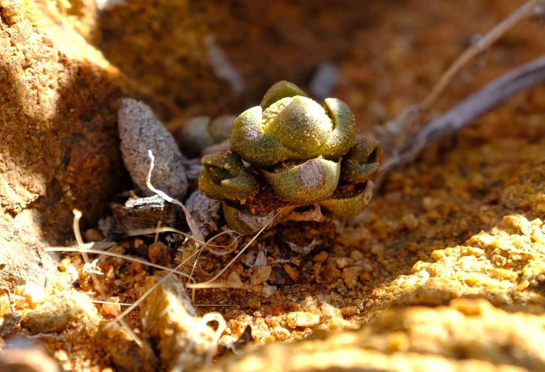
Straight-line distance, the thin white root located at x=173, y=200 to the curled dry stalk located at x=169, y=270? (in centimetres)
0.9 cm.
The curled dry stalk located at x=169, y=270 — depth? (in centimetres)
8.7 cm.
